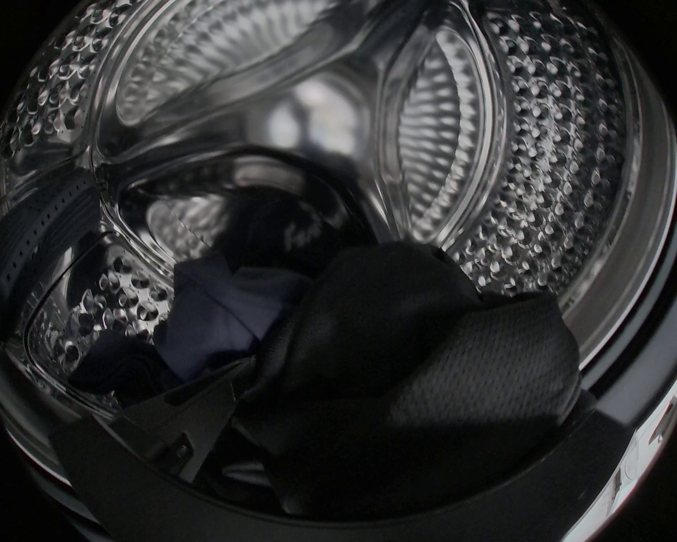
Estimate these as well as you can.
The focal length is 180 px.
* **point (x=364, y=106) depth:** 11.7 cm
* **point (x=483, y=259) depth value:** 21.4 cm
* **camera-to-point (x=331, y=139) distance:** 13.4 cm
